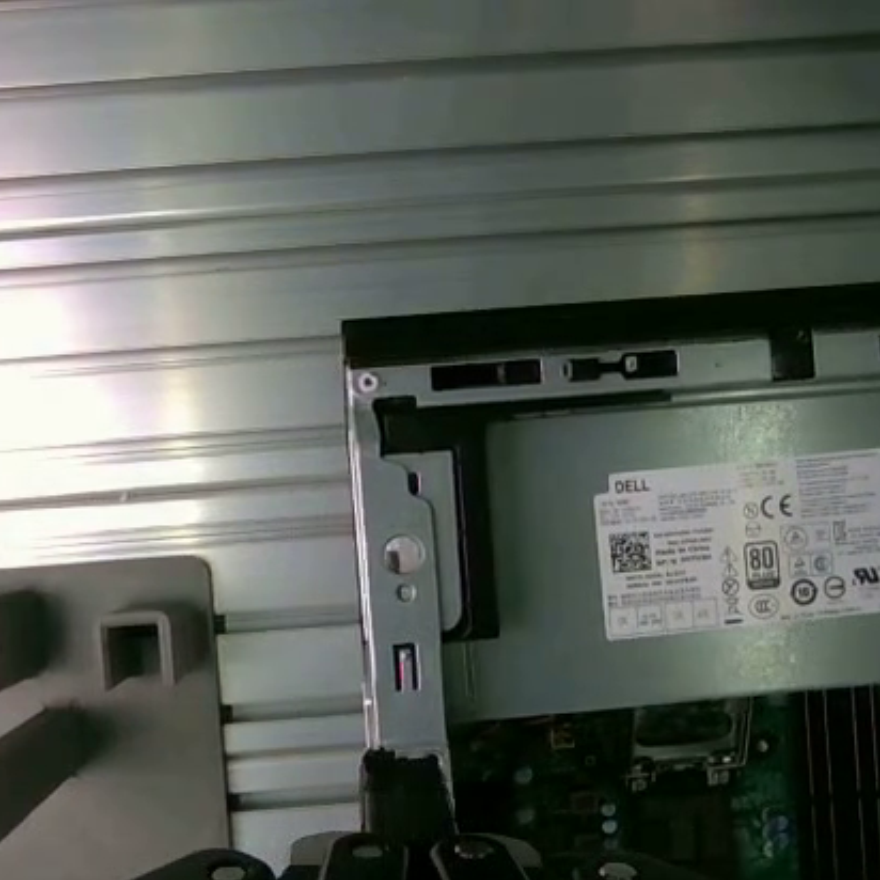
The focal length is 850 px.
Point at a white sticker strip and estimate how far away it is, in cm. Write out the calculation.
Location: (770, 541)
Edges: (738, 464), (753, 623)
Span in pixels = √((753 − 738)² + (623 − 464)²) = 160 px
Actual span ≈ 4.1 cm
Distance = focal length × actual span / span in pixels = 850 × 4.1 / 160 = 21.8 cm
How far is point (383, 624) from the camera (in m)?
0.20
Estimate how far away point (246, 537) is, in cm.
37.3
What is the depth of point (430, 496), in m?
0.20
